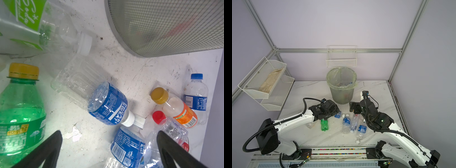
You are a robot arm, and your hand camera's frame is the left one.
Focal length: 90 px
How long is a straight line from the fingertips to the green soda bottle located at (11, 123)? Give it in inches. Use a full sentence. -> Right now, the green soda bottle located at (11, 123) is 4.2 inches from the gripper tips.
